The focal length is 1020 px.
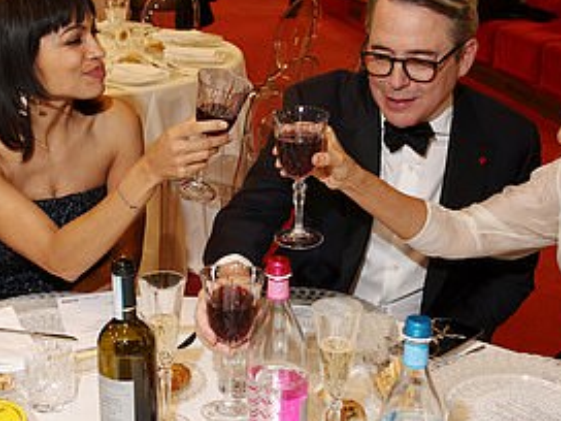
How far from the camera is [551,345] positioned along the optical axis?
13.9ft

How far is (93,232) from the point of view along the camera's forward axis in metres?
2.42

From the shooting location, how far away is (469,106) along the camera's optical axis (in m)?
2.82

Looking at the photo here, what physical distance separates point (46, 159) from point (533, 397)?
1575 mm

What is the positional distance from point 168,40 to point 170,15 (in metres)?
5.41

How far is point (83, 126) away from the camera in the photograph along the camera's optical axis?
293 cm

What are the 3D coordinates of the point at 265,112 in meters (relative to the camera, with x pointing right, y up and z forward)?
(-0.10, 0.59, 6.24)

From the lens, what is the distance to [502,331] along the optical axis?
4367mm

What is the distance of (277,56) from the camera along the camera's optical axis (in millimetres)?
6614

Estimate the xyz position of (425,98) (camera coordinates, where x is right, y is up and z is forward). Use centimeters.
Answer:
(37, 29, 268)

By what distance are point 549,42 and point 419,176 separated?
18.5ft

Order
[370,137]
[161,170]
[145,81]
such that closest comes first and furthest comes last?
[161,170]
[370,137]
[145,81]

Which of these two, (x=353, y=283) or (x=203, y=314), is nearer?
(x=203, y=314)

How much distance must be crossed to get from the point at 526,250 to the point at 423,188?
36cm

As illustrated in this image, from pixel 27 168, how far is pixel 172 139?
708 millimetres

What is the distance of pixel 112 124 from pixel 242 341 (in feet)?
4.57

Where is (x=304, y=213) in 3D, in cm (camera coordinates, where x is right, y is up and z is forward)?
(6, -1, 280)

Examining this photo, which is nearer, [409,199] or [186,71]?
[409,199]

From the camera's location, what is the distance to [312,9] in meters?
6.52

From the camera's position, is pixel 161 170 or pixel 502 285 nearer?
pixel 161 170

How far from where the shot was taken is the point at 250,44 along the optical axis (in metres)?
10.8

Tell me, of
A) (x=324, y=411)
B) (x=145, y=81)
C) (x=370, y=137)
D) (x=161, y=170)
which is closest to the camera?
(x=324, y=411)

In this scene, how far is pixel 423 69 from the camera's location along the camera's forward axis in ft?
8.57
